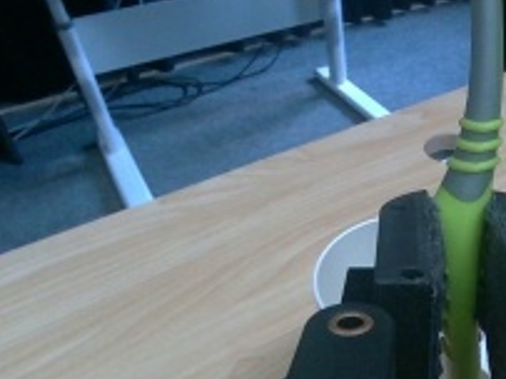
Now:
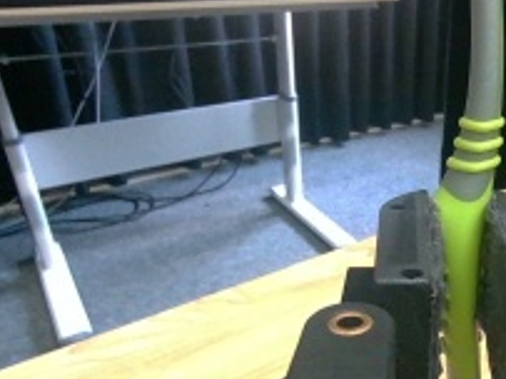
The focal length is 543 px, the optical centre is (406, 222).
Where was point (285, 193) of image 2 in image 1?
[329, 74]
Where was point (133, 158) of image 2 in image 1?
[178, 41]
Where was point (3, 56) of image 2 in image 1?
out of view
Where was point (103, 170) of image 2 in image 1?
[151, 55]
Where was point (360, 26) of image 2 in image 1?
out of view
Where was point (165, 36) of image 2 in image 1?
out of view
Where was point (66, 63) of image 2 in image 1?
out of view
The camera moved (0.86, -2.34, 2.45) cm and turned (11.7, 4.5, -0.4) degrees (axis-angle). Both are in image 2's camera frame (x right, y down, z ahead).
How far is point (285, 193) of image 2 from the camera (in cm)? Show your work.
In image 1: (329, 74)
Lens distortion: small
With the camera's turn undone = (329, 74) rotated by (-11.7, -4.5, 0.4) degrees = (289, 187)
Parallax in y = 187 - 193 = -6 px, too small to triangulate
Estimated depth ≈ 187.8 cm
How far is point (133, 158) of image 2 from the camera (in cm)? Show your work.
In image 1: (178, 41)
Lens distortion: small
With the camera's turn undone = (178, 41) rotated by (-11.7, -4.5, 0.4) degrees = (139, 152)
Parallax in x = 139 - 133 = 6 px, too small to triangulate
Estimated depth ≈ 154.6 cm
